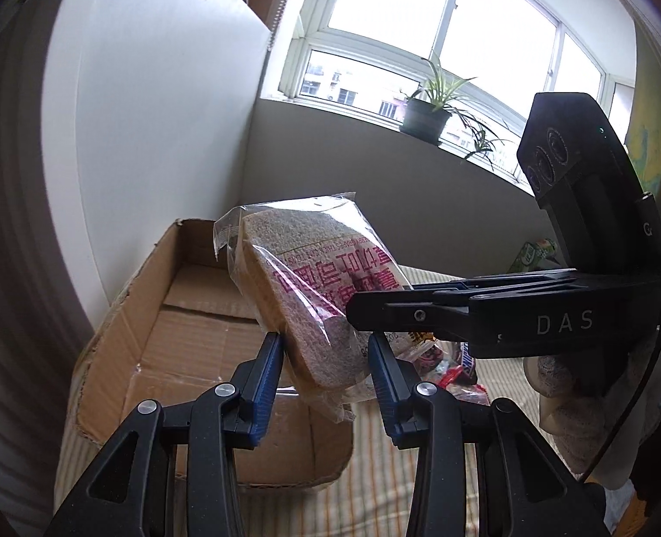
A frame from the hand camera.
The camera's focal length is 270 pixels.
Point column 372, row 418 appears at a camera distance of 208 millimeters.
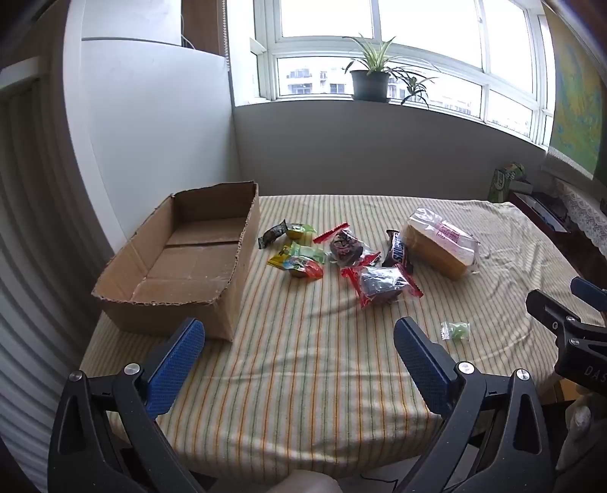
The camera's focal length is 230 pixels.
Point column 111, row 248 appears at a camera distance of 258 millimeters.
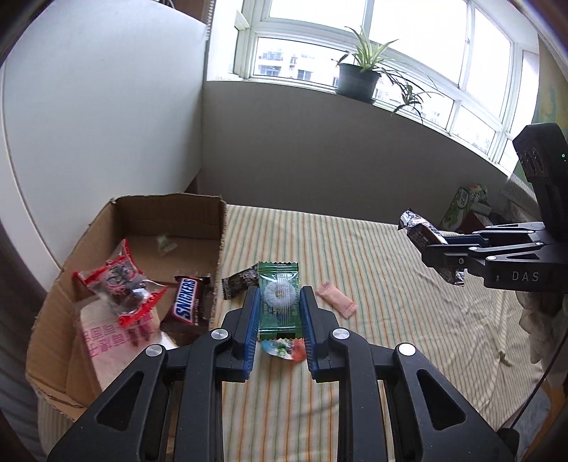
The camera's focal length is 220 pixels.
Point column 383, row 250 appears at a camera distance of 315 millimeters.
